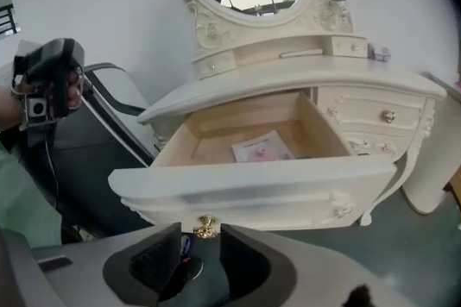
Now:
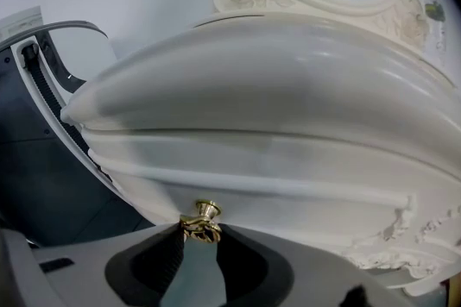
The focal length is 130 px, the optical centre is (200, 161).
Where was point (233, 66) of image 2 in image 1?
[230, 90]
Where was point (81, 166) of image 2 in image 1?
[135, 159]
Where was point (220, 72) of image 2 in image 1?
[228, 91]
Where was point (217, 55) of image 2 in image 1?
[227, 89]
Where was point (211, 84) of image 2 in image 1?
[227, 93]
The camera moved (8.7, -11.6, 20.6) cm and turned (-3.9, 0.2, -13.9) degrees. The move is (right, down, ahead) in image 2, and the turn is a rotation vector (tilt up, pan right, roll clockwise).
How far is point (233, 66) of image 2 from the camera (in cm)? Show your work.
Match in image 1: (230, 90)
Lens distortion: too large to triangulate
Depth by eye ≈ 4.4 cm
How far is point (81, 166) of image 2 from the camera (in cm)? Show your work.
Match in image 1: (135, 159)
Lens distortion: too large to triangulate
Depth by eye ≈ 30.6 cm
